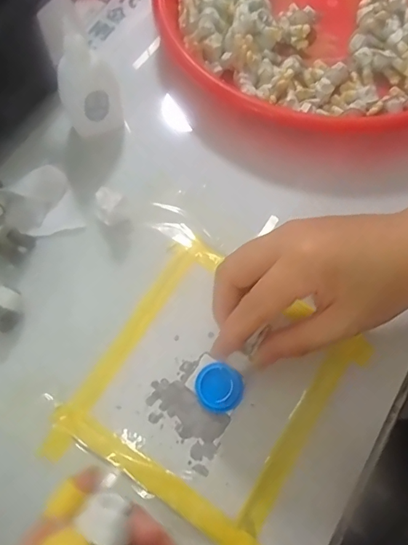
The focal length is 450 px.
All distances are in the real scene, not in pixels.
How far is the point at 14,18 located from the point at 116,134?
128 millimetres

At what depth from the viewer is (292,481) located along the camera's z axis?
0.27m

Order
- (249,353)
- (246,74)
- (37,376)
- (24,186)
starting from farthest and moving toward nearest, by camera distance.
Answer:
(246,74)
(24,186)
(37,376)
(249,353)

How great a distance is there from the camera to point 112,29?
0.40 meters

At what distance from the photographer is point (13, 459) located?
268mm

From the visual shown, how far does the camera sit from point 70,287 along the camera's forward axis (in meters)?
0.32

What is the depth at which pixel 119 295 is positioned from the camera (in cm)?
31.5

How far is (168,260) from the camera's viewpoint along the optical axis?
0.32 metres

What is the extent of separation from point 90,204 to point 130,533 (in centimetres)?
22.2

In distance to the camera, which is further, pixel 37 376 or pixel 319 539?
pixel 37 376

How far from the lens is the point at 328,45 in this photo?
39.1 cm

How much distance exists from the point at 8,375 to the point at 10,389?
0.01m

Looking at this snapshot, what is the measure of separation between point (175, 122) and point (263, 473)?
255 mm

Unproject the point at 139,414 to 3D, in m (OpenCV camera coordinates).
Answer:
(-0.040, 0.088, 0.281)

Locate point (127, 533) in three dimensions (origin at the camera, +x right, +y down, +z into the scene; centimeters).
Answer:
(-3.1, 10.5, 18.3)

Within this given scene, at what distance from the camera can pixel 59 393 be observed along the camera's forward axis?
288mm

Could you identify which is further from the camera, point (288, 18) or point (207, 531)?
point (288, 18)

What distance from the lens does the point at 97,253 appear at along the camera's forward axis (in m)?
0.32

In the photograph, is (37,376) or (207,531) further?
(37,376)

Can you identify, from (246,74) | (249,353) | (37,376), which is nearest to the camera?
(249,353)

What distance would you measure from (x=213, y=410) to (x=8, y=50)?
1.059 feet

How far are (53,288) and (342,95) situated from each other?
0.882 ft

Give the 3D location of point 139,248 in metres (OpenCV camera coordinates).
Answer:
(-0.047, -0.017, 0.324)
